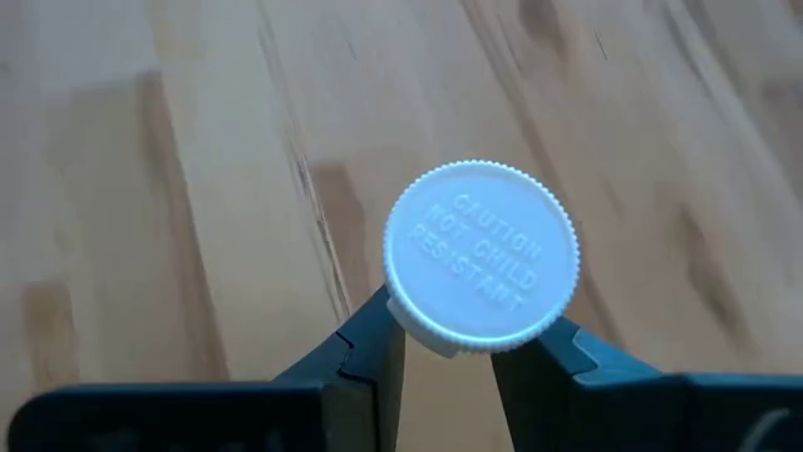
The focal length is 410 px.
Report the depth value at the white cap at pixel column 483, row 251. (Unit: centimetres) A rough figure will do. Its depth is about 6 cm.
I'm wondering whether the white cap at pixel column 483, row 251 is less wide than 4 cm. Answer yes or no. Yes
